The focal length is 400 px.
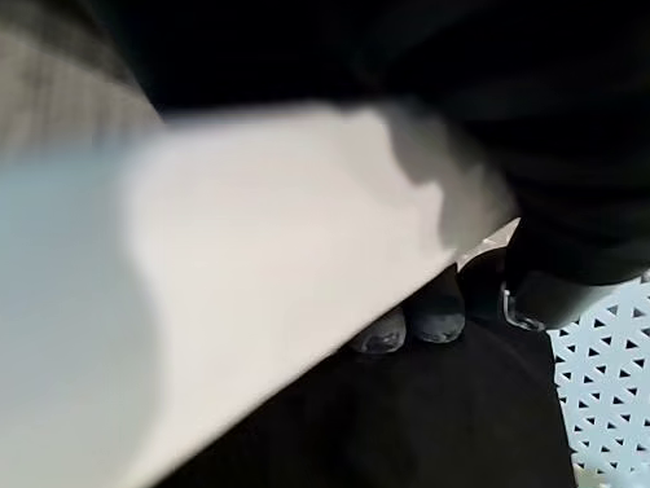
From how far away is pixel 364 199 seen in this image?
2.74 inches

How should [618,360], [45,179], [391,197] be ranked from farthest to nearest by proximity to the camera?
1. [618,360]
2. [391,197]
3. [45,179]

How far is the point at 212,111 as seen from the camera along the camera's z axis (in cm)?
6.9

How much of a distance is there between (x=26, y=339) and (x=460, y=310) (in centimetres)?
8.7

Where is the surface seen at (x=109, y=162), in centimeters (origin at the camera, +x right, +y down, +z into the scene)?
(-2.6, -1.0, 5.3)

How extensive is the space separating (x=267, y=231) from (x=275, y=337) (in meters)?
0.016

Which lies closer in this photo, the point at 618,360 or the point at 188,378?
the point at 188,378

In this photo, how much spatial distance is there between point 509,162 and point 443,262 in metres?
0.021

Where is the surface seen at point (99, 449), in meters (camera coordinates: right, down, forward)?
(-0.028, 0.026, 0.049)

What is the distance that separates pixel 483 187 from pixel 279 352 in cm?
4.8

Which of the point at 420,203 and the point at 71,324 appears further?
the point at 420,203

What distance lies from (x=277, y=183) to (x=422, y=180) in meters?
0.026

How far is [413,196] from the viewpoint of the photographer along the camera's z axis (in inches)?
2.80

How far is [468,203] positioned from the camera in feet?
0.250

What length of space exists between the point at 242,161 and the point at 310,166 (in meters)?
0.010

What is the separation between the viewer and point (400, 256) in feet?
0.241

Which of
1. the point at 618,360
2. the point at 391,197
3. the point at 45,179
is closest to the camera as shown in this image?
the point at 45,179

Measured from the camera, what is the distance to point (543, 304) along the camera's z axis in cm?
8.5

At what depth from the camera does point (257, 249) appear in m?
0.061

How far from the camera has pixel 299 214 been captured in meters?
0.065

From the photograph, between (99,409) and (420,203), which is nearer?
(99,409)

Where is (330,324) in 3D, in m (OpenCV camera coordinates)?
(0.001, 0.014, 0.068)

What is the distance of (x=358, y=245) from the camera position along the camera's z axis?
0.228 feet
